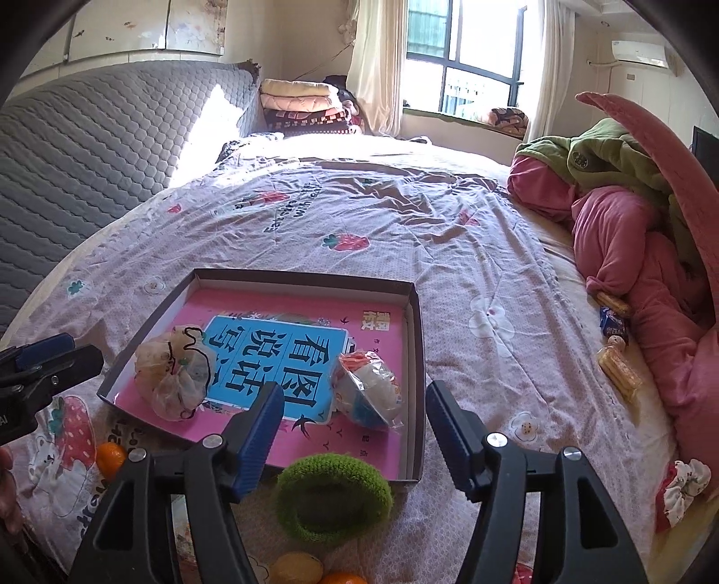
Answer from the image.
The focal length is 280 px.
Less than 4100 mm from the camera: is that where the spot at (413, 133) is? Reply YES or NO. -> YES
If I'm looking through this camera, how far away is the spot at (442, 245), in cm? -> 45.1 cm
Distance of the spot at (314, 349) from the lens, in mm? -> 273 mm
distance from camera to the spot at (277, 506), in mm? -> 138 mm
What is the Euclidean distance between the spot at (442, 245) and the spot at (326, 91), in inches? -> 64.1 in
